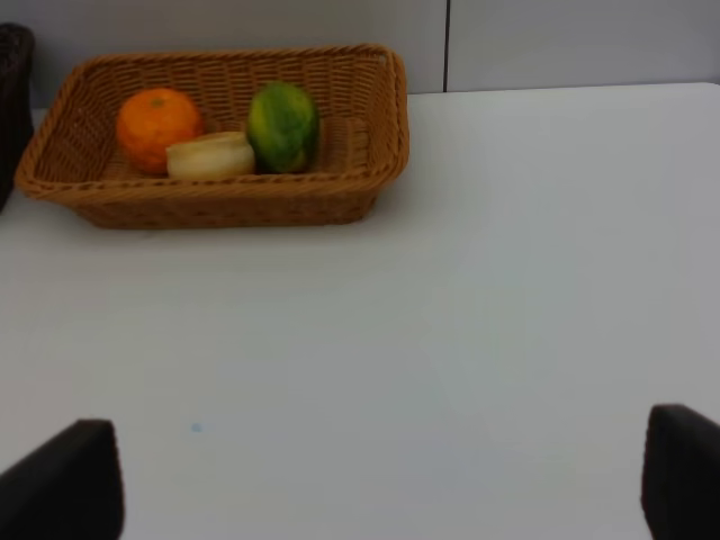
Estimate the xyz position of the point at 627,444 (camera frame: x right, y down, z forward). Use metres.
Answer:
(0.160, 0.101, 0.406)

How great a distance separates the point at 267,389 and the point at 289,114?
8.91 inches

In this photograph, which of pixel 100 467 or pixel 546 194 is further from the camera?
pixel 546 194

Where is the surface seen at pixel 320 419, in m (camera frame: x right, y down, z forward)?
(-0.024, 0.092, 0.432)

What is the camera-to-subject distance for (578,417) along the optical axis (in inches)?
16.58

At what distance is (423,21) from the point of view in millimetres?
638

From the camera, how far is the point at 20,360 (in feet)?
1.578

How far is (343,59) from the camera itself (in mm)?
627

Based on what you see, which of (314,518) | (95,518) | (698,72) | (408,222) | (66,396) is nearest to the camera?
(95,518)

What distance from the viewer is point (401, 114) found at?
55.9cm

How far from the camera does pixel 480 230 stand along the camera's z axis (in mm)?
547

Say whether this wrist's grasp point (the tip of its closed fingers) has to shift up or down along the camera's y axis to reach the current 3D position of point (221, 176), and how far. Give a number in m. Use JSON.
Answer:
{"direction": "up", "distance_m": 0.107}

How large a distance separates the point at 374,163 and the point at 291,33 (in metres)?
0.165

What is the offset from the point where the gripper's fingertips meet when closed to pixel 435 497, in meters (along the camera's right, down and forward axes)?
(0.040, 0.097, 0.271)

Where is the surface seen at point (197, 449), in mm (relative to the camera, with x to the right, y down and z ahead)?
(-99, 108, 422)

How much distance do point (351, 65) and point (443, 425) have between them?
1.182 feet

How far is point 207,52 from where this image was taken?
629 mm

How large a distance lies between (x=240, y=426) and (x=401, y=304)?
14.5 cm

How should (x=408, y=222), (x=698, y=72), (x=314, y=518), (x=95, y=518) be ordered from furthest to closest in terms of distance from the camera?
(x=698, y=72)
(x=408, y=222)
(x=314, y=518)
(x=95, y=518)

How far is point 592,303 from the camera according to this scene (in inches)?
19.10

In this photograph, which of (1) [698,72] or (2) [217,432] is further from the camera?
(1) [698,72]

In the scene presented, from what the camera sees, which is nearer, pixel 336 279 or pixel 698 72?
pixel 336 279

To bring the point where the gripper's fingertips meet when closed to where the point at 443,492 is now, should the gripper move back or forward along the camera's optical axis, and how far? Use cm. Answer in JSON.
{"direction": "forward", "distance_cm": 27.3}

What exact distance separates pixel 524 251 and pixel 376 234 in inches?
4.64

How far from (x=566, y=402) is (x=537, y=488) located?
64 millimetres

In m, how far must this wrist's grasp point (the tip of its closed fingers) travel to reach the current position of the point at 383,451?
0.303

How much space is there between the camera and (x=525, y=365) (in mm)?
451
